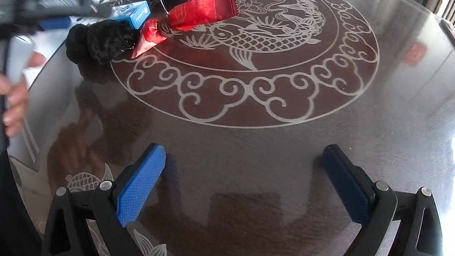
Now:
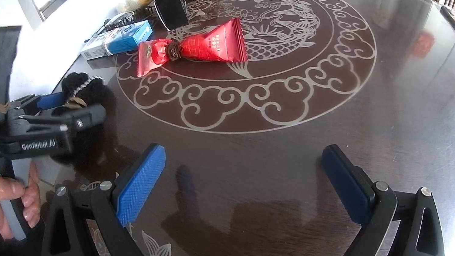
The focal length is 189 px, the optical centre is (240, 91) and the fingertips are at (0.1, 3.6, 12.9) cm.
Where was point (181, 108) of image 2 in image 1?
[179, 97]
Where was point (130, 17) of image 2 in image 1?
out of view
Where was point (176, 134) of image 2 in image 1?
[173, 125]
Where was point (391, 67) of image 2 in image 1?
[392, 73]
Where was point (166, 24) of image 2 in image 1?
[165, 6]
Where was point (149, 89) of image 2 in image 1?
[144, 74]
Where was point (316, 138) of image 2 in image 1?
[320, 138]
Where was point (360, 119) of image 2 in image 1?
[363, 121]
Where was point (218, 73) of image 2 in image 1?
[221, 62]
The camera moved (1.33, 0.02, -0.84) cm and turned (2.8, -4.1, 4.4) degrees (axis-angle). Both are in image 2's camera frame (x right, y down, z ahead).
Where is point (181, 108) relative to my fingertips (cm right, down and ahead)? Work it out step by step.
Same point in image 1: (179, 97)
Lens distortion: small
With the camera's turn undone = (179, 97) rotated by (-2.8, 4.1, -4.4) degrees = (194, 110)
Shift in x = 194 − 181 = 13 px
Pixels from centre = 194 − 240 = -46 px
Depth = (focal length × move right − pixels from centre × move ahead) ÷ shift = (189 × 1.33 − (-46) × (-0.84)) ÷ 13 = (251.37 − 38.64) ÷ 13 = 212.73 ÷ 13 = 16.4 cm
Right of the camera ≈ -5.2 cm
Down from the camera ≈ 1.6 cm
Offset = (right, down, depth) − fingertips = (-5.2, 1.6, 16.4) − (0.1, 3.6, 12.9) = (-5.3, -2.0, 3.5) cm
Would closing now pinch that exact spot? no
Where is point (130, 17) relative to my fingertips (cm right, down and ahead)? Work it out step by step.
Same point in image 1: out of view, so can't triangulate
Depth ≈ 24.1 cm
Right of the camera ≈ -17.0 cm
Down from the camera ≈ -11.5 cm
Offset = (right, down, depth) − fingertips = (-17.0, -11.5, 24.1) − (0.1, 3.6, 12.9) = (-17.1, -15.1, 11.2) cm
Would closing now pinch that exact spot? no
